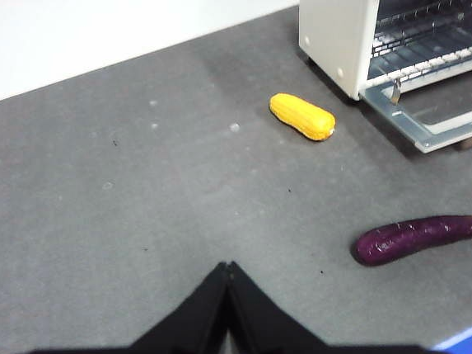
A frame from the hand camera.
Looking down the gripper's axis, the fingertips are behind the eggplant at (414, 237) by 27.5 centimetres.
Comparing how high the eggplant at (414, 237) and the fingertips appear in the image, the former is higher.
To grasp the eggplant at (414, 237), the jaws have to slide right.
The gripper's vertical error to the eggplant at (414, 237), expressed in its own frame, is 11.7 centimetres down.
